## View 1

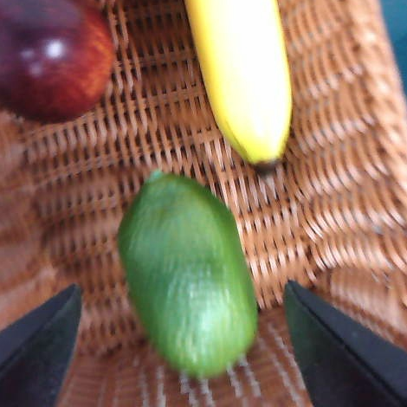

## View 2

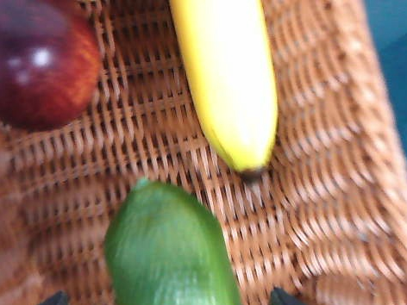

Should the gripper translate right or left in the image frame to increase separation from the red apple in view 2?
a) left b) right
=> b)
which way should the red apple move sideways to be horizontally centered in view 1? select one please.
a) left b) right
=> b)
